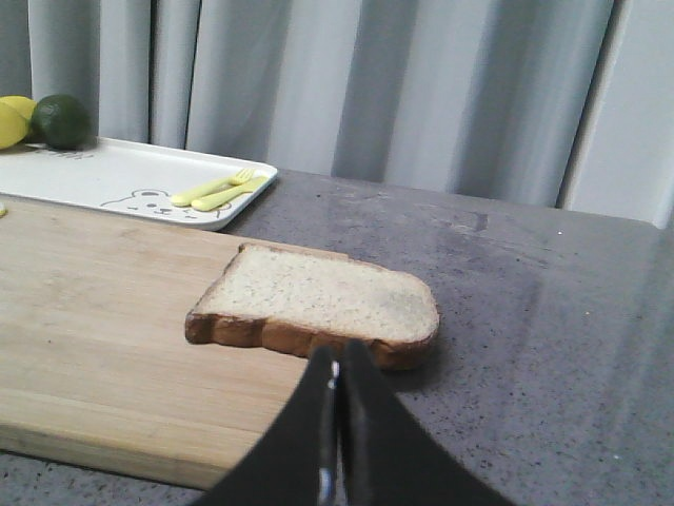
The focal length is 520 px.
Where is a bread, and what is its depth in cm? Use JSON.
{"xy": [286, 300], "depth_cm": 30.8}
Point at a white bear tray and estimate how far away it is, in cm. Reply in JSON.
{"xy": [118, 176], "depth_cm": 60.0}
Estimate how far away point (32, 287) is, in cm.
31.0
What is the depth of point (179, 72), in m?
0.737
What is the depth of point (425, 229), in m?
0.575
